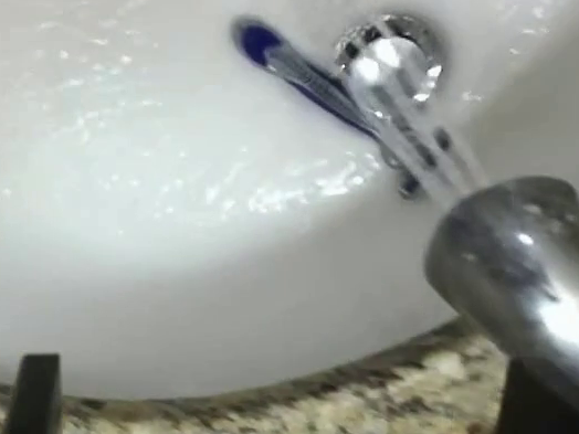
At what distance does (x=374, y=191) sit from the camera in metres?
0.43

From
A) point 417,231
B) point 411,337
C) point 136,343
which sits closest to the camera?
point 411,337

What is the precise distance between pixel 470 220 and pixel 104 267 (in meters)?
0.23

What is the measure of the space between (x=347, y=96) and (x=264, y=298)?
4.18 inches

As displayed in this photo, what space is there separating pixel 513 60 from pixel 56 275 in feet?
0.77

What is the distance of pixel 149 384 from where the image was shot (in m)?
0.34

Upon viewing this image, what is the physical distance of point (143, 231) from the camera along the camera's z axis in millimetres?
412

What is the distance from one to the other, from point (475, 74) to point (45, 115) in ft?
0.67

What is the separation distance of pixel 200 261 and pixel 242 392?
9.7 centimetres

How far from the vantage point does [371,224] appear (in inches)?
16.63

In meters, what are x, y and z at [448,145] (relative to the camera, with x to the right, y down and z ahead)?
(0.075, -0.034, 0.425)

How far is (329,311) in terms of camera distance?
1.194 ft

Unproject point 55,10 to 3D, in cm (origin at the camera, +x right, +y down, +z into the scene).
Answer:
(-10.6, -9.4, 36.6)

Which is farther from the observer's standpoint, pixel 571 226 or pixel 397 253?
pixel 397 253

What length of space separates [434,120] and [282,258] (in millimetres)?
99

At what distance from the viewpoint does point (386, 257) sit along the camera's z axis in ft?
1.33

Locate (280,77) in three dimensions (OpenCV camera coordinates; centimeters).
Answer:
(-0.6, -6.6, 40.3)

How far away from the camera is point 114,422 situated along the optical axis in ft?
1.06

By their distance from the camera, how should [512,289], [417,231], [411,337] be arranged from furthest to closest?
[417,231] → [411,337] → [512,289]

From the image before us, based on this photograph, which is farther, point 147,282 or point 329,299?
point 147,282

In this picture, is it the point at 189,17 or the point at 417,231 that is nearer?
the point at 189,17

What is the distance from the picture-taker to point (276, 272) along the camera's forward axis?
0.41 meters

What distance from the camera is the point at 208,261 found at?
16.37 inches
